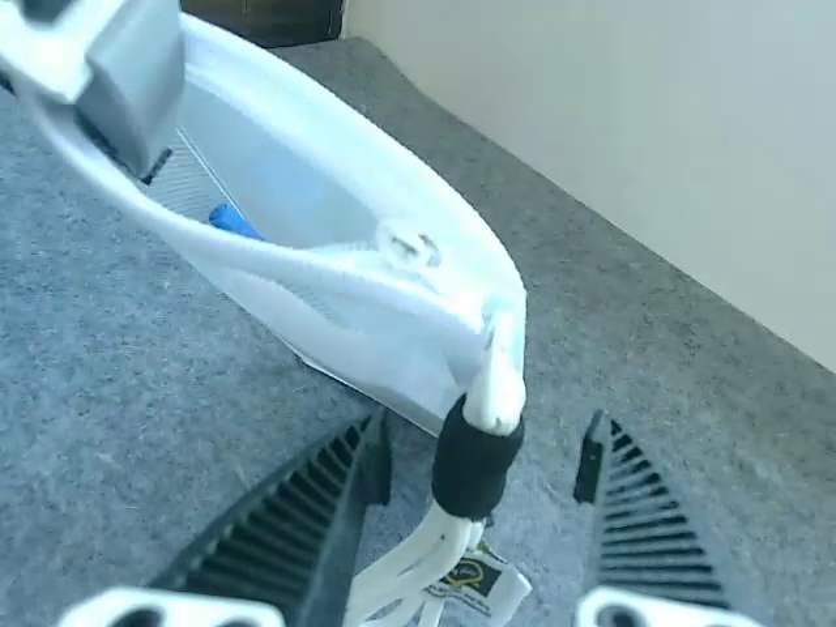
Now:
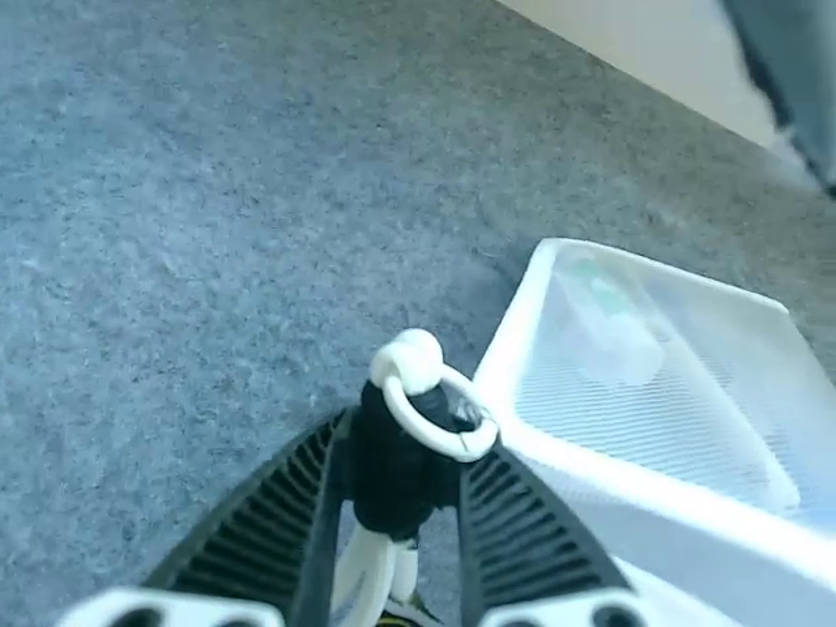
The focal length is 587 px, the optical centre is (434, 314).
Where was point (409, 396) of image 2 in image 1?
moved
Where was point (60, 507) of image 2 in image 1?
out of view
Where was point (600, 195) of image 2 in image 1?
[685, 431]
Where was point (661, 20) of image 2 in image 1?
[750, 251]
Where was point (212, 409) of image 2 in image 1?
out of view
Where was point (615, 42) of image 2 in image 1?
[700, 263]
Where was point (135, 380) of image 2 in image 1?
hidden
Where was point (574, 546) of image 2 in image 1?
on the gripper
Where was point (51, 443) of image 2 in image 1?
out of view
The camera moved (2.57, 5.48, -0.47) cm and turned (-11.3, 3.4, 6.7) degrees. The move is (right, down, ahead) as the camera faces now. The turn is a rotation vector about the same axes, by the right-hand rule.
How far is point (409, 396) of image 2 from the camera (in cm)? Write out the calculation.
Same point in image 1: it moved, so can't triangulate
Depth ≈ 11.7 cm
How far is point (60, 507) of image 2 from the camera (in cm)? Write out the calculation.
Same point in image 1: out of view, so can't triangulate
Depth ≈ 20.5 cm
